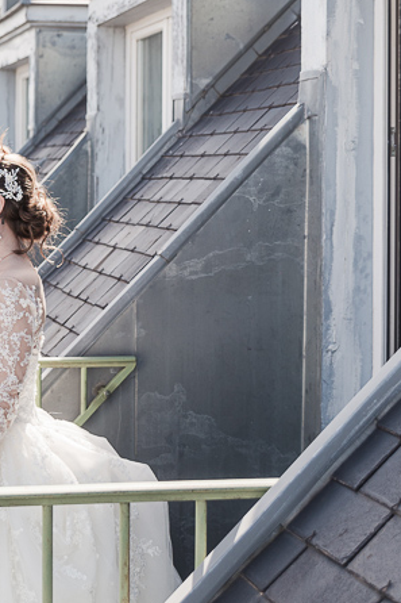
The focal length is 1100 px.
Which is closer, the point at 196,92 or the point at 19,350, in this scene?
the point at 19,350

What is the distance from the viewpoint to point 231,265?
4668 mm

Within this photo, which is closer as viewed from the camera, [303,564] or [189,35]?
[303,564]

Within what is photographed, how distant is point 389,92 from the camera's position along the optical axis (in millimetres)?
4525

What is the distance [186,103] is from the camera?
20.6ft

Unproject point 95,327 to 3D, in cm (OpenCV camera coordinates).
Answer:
(-44, 11, 452)

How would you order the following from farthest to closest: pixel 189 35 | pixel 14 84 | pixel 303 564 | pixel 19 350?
1. pixel 14 84
2. pixel 189 35
3. pixel 19 350
4. pixel 303 564

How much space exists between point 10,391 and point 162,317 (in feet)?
4.31

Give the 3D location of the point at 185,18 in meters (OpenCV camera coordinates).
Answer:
(-0.08, -1.59, 6.15)

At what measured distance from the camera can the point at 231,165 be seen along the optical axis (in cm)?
516

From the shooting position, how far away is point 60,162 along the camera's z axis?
8287 mm

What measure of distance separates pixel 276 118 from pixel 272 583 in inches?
125

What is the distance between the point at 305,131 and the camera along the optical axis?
15.4ft

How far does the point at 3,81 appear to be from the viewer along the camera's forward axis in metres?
12.6

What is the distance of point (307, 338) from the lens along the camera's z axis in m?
4.77

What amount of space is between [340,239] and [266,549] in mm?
2383

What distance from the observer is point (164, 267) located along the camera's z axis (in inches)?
179

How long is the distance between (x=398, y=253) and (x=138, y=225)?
1.67 m

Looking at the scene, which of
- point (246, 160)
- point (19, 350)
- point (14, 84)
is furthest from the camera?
point (14, 84)

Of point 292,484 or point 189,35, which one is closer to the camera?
point 292,484

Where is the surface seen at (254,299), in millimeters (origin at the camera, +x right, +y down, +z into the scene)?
(228, -9, 4703)

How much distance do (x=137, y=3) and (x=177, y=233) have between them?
3.01 metres

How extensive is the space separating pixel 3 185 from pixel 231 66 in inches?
120
